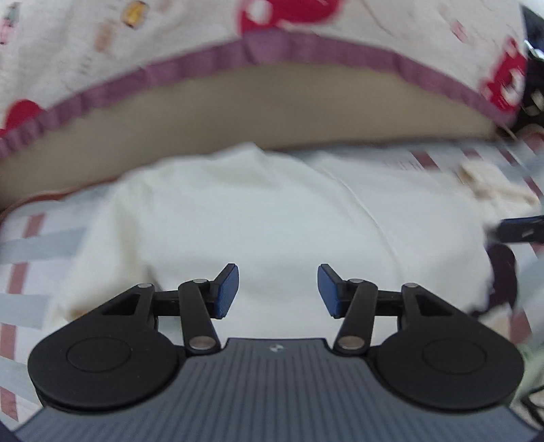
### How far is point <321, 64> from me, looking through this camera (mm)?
roughly 343 mm

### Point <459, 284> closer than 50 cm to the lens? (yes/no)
yes

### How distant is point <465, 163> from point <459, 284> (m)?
roughly 0.312 m

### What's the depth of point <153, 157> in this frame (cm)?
roughly 40.3 cm

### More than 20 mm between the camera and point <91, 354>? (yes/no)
yes

